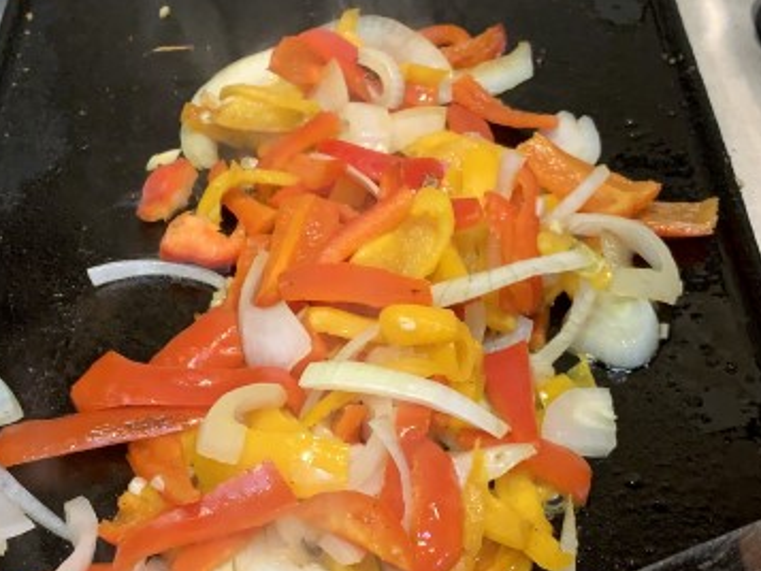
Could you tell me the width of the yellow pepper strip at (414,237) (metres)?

0.019 metres.

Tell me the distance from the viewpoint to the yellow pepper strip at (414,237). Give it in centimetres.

59.0 centimetres.

